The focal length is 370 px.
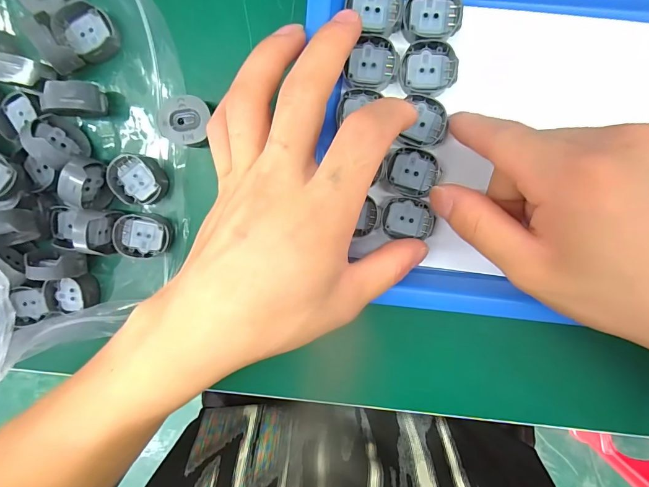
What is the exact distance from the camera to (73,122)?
0.720 feet

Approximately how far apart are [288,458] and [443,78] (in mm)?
250

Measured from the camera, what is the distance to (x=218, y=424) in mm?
254

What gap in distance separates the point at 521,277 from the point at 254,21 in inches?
7.38

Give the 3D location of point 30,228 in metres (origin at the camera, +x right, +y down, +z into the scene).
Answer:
(-0.162, -0.009, 0.214)

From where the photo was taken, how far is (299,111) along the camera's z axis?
5.83 inches

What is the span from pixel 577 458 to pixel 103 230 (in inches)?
49.85

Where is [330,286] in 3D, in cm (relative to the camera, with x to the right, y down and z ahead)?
(0.3, 1.8, 15.3)

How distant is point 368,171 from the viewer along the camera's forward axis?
0.143 metres

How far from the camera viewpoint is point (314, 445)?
25.1cm

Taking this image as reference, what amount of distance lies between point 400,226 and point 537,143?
0.273 feet

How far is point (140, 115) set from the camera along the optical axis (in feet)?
0.702

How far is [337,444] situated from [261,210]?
7.26 inches

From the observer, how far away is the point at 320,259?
143 mm

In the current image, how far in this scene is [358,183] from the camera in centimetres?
14.1

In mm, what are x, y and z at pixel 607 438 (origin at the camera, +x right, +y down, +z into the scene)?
(653, 449, 807)

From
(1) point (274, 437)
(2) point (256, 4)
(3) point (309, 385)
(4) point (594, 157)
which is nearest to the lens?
(4) point (594, 157)

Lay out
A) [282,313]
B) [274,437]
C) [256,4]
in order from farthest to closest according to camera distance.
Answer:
[274,437] → [256,4] → [282,313]

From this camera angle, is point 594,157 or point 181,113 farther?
point 181,113

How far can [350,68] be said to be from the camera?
0.623ft

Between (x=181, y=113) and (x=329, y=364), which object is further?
(x=329, y=364)

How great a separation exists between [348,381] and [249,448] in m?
0.082

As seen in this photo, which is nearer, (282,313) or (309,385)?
(282,313)
